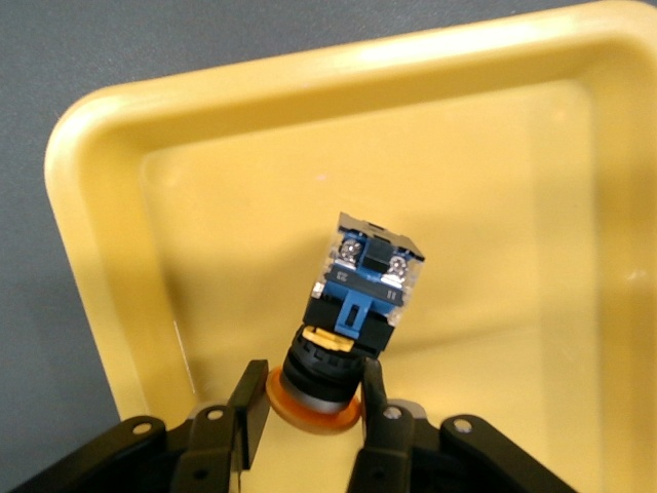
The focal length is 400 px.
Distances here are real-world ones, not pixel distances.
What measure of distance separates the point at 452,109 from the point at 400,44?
0.162ft

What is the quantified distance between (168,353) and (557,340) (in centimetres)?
20.4

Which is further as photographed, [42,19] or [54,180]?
[42,19]

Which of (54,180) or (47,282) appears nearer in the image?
(54,180)

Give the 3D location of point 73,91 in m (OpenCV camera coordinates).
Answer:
(-0.121, -0.073, 0.184)

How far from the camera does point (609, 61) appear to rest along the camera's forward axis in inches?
6.53

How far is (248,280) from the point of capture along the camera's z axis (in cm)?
20.2

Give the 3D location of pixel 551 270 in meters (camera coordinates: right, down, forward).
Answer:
(0.114, 0.012, 0.203)

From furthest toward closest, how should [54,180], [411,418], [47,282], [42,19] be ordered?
[47,282]
[42,19]
[54,180]
[411,418]

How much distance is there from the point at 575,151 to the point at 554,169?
0.013m

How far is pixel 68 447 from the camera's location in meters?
0.225

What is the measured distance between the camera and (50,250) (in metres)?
0.200

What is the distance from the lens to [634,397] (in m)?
0.204

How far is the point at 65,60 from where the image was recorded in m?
0.181

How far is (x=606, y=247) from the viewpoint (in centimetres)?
19.9

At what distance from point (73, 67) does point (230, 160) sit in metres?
0.083

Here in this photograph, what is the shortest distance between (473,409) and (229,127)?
0.640 feet

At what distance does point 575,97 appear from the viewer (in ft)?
0.606

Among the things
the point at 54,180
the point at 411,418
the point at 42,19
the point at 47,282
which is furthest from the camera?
the point at 47,282

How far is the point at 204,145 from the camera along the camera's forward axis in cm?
18.7

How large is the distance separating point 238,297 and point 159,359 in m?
0.048

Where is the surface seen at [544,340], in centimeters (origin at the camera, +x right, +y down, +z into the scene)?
(11.5, 5.0, 21.2)
